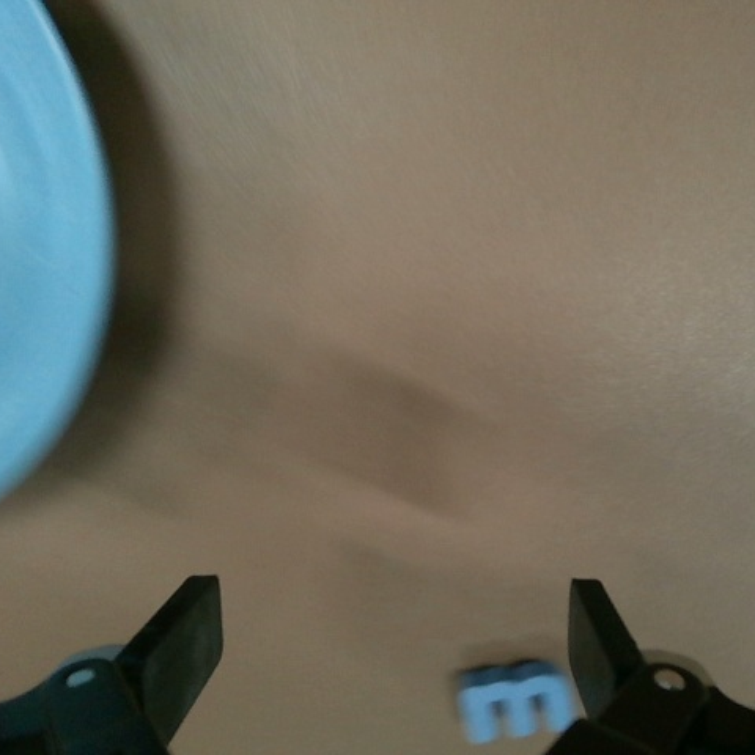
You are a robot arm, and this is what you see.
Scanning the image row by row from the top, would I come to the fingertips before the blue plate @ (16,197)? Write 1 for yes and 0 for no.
0.
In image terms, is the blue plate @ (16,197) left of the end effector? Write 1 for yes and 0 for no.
1
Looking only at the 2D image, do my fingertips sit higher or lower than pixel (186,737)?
Higher.
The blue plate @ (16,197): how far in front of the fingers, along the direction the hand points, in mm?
About 9 millimeters.
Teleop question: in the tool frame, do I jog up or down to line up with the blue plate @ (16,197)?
Up.
